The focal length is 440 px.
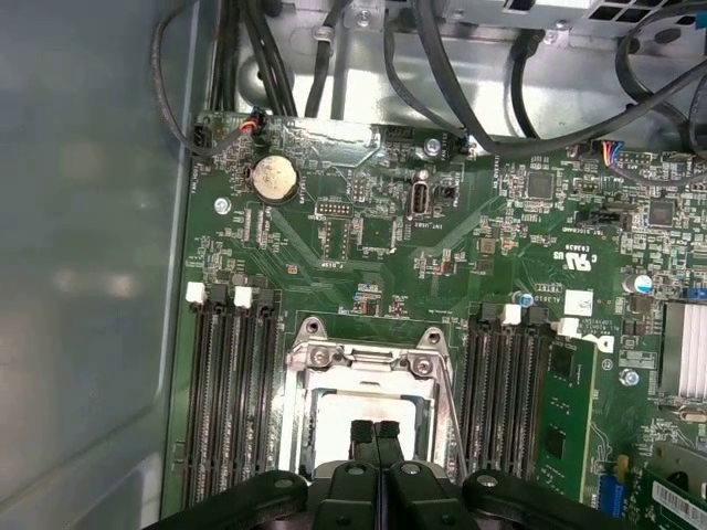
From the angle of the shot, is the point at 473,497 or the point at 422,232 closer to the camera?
the point at 473,497

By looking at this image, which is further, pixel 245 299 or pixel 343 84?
pixel 343 84

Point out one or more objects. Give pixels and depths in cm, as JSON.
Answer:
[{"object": "grey case wall", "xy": [90, 254], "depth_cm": 13.4}, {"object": "cpu cover", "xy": [365, 356], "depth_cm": 19.5}]

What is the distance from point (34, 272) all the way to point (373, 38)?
18.2cm

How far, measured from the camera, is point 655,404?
0.202 meters

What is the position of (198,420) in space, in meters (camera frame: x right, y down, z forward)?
(-0.069, 0.068, 0.198)

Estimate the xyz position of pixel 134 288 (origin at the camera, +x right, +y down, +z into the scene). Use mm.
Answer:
(-82, 7, 165)

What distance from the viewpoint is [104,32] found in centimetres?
12.9

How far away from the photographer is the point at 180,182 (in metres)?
0.197

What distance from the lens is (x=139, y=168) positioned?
6.31 inches

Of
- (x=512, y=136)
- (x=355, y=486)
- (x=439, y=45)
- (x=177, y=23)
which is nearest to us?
(x=355, y=486)

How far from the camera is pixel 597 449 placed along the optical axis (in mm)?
202

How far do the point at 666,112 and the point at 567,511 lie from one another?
0.622 feet

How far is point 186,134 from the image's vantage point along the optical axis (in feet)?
0.638

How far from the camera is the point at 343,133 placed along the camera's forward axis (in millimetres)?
203

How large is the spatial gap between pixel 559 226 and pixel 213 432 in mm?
185

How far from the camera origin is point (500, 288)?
20.2 cm

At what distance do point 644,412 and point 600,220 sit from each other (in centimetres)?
9.2
